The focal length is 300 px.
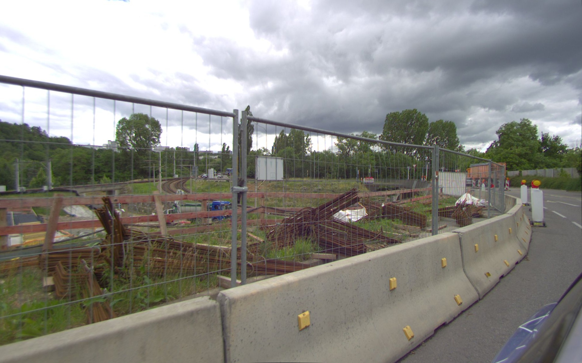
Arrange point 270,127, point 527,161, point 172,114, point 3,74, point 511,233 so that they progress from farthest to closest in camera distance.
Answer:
point 527,161, point 511,233, point 270,127, point 172,114, point 3,74

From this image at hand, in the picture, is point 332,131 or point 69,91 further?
point 332,131

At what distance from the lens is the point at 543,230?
8968mm

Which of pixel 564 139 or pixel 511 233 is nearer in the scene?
pixel 511 233

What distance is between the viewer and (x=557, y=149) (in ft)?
215

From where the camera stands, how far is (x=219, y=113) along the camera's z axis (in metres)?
2.33

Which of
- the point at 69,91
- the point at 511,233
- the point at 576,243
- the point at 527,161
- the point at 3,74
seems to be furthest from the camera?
the point at 527,161

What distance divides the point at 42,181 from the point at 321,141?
100931 mm

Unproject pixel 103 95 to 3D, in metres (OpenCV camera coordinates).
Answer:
(-1.11, -0.48, 1.82)

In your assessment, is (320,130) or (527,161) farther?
(527,161)

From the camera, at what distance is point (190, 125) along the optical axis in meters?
2.15

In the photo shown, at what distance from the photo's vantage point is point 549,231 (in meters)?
8.76

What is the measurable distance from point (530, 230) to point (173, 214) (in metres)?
9.28

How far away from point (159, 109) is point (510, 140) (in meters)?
80.2

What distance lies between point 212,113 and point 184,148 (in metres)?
0.36

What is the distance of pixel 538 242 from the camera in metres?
7.31

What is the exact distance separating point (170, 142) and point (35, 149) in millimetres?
734

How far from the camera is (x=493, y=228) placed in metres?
5.01

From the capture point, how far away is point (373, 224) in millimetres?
8436

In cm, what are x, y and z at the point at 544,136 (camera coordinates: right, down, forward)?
(5690, -891, 6642)

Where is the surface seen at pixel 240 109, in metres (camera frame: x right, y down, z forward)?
(-0.38, -0.54, 2.42)

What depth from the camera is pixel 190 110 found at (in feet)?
7.11

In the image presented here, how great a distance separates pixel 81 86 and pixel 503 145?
270 ft
